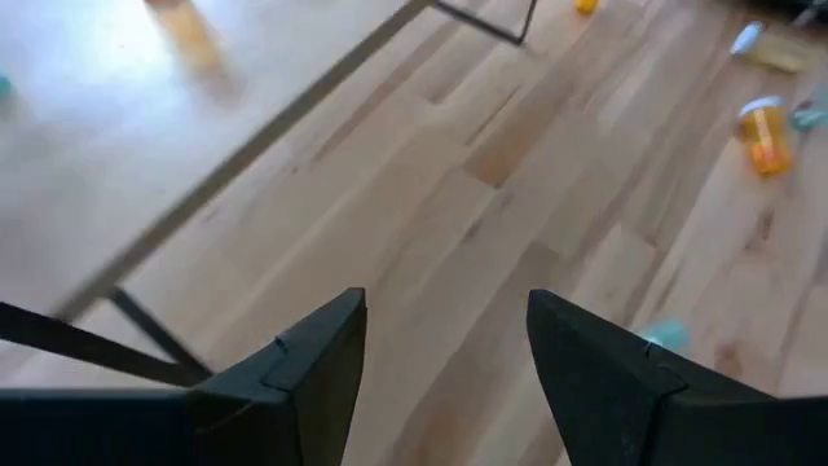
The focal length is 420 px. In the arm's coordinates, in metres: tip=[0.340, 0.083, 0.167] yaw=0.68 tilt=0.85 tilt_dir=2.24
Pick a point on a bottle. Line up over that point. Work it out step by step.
Bottle: at (763, 114)
Where the gripper would land: (432, 400)
Gap right in the picture ~ 0.280 m
Gap up in the picture ~ 0.220 m
Picture right, in the arm's axes = (cos(yaw), sin(yaw)) = (cos(0.68), sin(0.68)) = (0.778, 0.629)
Picture up, in the arm's axes = (-sin(yaw), cos(yaw)) = (-0.629, 0.778)
Move = gap right * picture right + gap up * picture up = 0.280 * (0.778, 0.629) + 0.220 * (-0.629, 0.778) = (0.079, 0.347) m
Goal = tip + move = (0.340, 0.083) + (0.079, 0.347) = (0.419, 0.430) m
Distance to move = sqrt(0.079**2 + 0.347**2) = 0.356 m
Lined up before moving (within 0.02 m)? 0.356 >= 0.02, so no
